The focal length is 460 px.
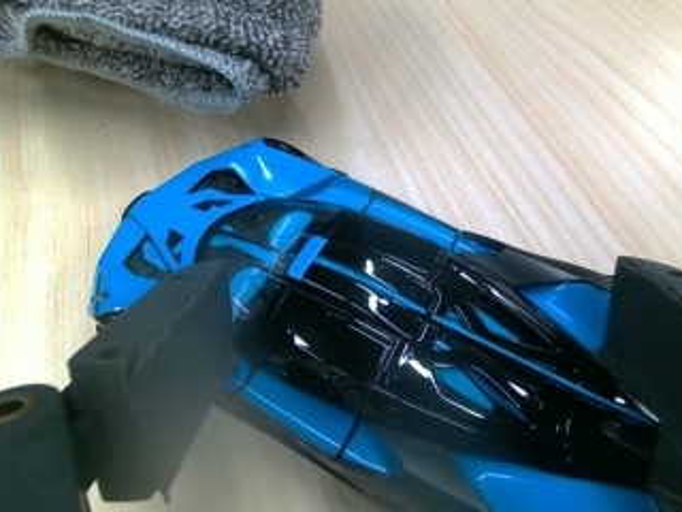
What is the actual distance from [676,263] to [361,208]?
100 millimetres

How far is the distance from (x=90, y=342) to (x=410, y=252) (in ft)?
0.190

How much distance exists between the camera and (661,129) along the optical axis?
0.157 metres

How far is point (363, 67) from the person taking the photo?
18.5 centimetres

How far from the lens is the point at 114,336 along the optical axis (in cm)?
6.4

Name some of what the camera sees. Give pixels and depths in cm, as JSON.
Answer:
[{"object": "car", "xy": [374, 310], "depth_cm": 8.6}, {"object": "cloth", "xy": [158, 41], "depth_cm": 12.1}]

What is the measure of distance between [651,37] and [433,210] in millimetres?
130

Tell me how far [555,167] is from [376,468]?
4.75 inches

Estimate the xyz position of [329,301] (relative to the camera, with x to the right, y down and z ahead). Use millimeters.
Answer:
(-2, 9, 88)

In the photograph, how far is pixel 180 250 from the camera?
10.2 centimetres

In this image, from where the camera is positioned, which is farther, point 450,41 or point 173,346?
point 450,41

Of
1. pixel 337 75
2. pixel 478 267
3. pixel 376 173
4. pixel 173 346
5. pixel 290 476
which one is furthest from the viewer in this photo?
pixel 337 75

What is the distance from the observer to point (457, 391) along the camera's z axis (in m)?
0.078

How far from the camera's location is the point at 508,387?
0.253 ft

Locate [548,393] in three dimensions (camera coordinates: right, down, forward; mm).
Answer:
(35, 23, 76)

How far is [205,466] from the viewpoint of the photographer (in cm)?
11.4

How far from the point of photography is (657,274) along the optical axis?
0.071 meters

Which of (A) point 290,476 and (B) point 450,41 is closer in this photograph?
(A) point 290,476
